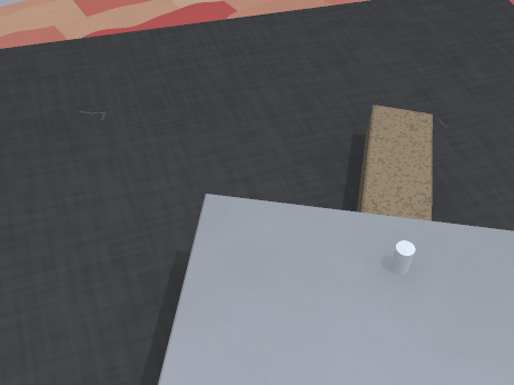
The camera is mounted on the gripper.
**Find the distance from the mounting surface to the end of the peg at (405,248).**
Approximately 0.8 cm

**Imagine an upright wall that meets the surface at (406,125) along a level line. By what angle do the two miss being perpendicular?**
Approximately 0 degrees

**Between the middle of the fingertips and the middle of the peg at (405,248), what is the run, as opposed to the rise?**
Approximately 6.2 cm

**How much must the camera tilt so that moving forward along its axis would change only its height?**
Approximately 44 degrees

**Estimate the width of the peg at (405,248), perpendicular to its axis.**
Approximately 0.5 cm

